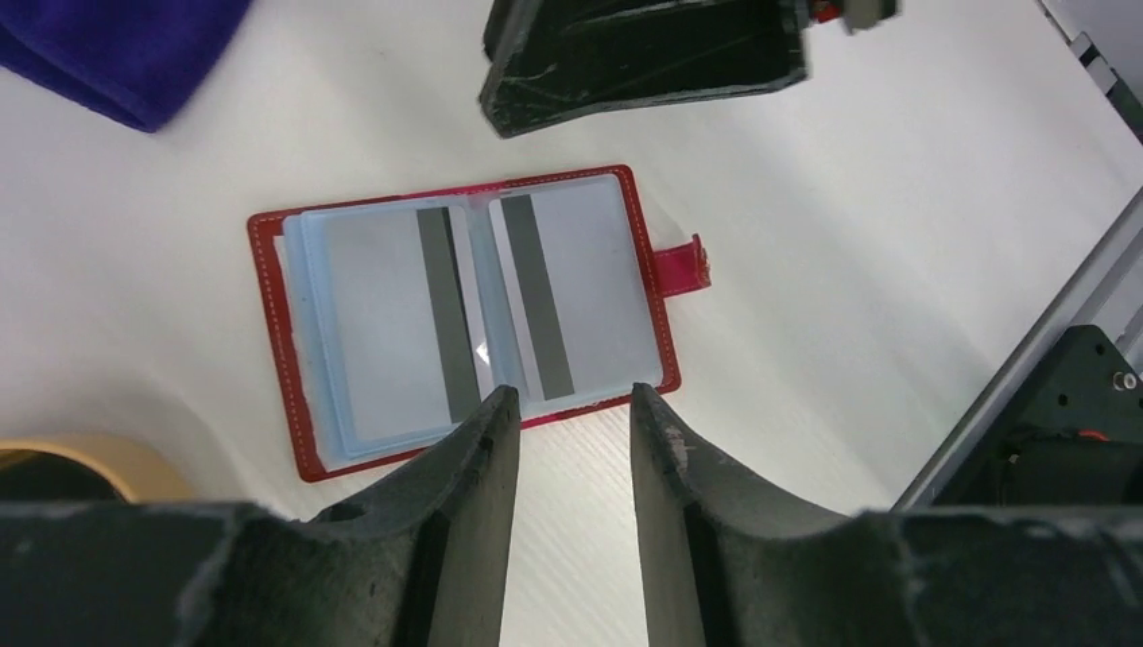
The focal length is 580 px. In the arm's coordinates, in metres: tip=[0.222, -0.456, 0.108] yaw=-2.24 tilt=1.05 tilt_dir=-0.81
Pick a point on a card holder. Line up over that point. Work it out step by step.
Card holder: at (446, 293)
Going straight down, the gripper lands at: (521, 404)
Offset right in the picture ≈ -0.031 m
Offset up in the picture ≈ 0.043 m
Picture right, in the arm's axes = (cos(yaw), sin(yaw)) = (cos(-2.24), sin(-2.24)) = (-0.620, -0.784)
Picture up, in the arm's axes = (-sin(yaw), cos(yaw)) = (0.784, -0.620)
Move = offset right * picture right + offset up * picture up = -0.031 * (-0.620, -0.784) + 0.043 * (0.784, -0.620) = (0.053, -0.002) m
Target = tip + move = (0.222, -0.456) + (0.053, -0.002) = (0.275, -0.458) m
Distance to move = sqrt(0.053^2 + (-0.002)^2) = 0.053 m
Already lined up (within 0.02 m)? 0.053 >= 0.02, so no
